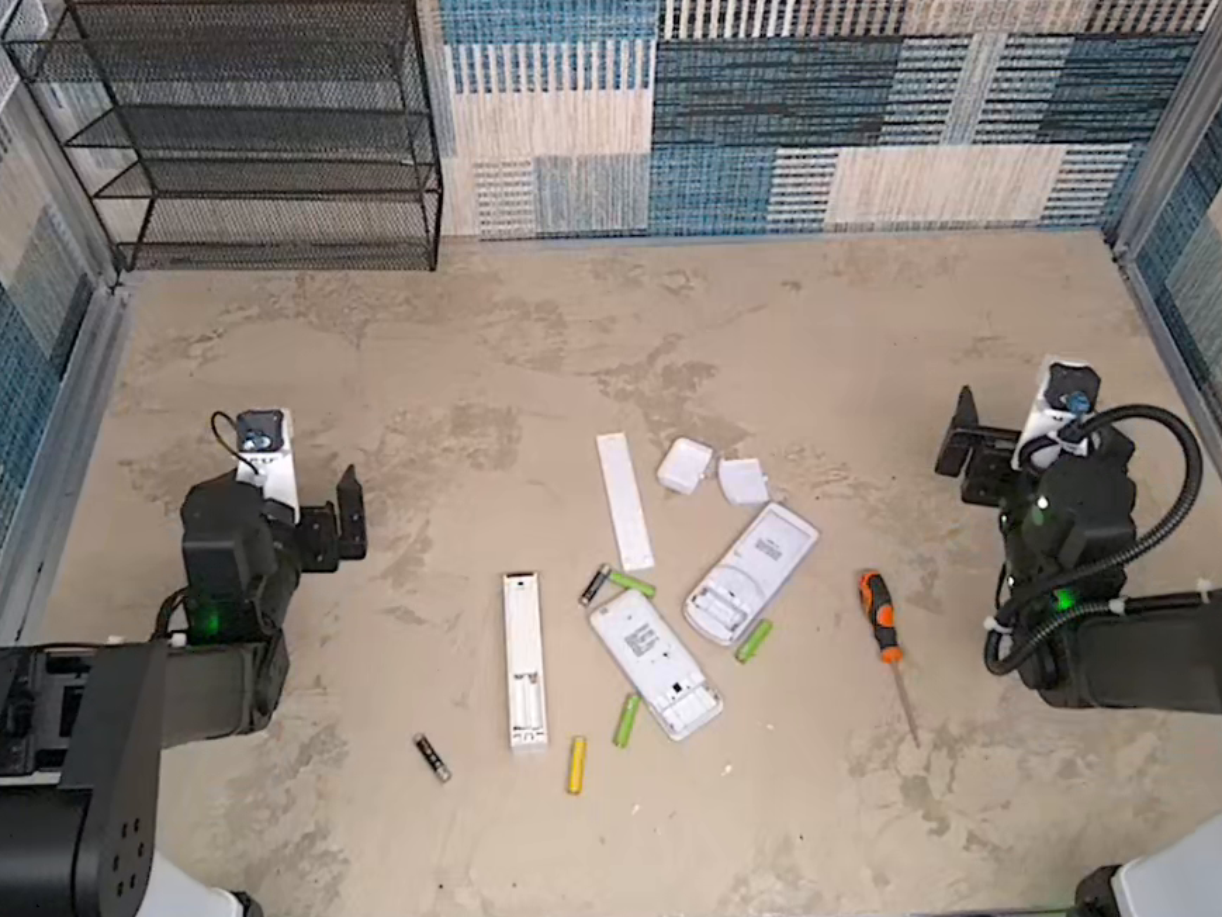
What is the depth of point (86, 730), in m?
0.477
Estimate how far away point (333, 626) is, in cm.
94.9
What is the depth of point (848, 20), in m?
1.078
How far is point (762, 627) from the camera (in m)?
0.935
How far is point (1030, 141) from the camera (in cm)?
119.6
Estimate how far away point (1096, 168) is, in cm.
123.5
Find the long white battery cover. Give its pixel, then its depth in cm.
(618, 460), 105.2 cm
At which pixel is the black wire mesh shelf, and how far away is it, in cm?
(206, 107), 112.2 cm
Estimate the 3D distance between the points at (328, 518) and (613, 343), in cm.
40.8
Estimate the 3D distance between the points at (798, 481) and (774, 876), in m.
0.359
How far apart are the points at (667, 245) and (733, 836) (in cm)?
66.7
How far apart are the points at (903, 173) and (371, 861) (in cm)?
90.2
